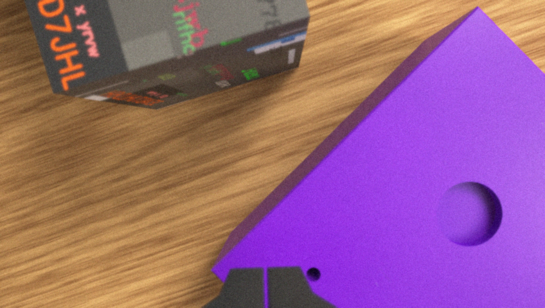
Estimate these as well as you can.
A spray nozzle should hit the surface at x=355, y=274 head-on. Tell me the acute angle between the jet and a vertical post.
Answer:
0°
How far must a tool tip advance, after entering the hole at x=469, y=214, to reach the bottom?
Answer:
5 millimetres
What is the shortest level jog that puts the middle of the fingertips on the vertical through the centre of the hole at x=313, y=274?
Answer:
13 millimetres
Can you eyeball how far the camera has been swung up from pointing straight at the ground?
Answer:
3°
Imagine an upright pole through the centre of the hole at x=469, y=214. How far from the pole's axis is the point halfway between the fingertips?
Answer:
58 millimetres
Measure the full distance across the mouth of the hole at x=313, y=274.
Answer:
4 millimetres
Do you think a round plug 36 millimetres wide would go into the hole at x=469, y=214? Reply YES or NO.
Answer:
NO
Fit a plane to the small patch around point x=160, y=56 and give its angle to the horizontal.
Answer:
0°
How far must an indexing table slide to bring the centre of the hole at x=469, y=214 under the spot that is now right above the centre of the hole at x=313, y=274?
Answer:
47 millimetres
